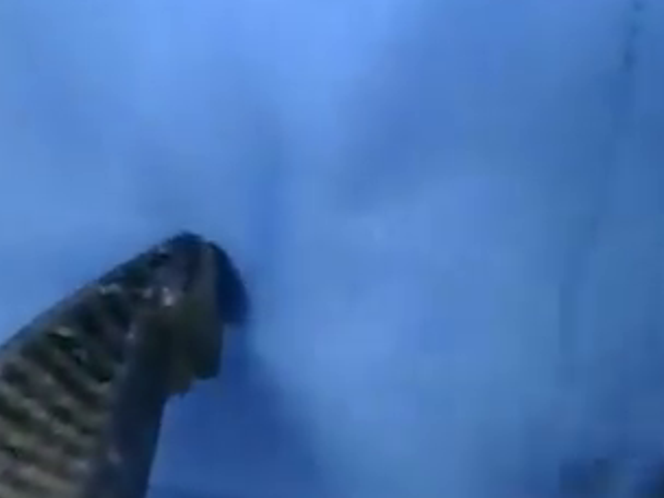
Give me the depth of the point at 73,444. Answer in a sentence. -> The camera is separated from the point at 73,444 by 9.5 cm.
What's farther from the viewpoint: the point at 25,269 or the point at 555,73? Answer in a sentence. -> Of the point at 25,269 and the point at 555,73, the more distant from the viewpoint is the point at 25,269.
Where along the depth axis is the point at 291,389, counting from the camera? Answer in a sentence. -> From the viewpoint of this photo, the point at 291,389 is 12.8 cm away.
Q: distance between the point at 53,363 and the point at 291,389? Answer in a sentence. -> The 3D distance between the point at 53,363 and the point at 291,389 comes to 3.4 cm.
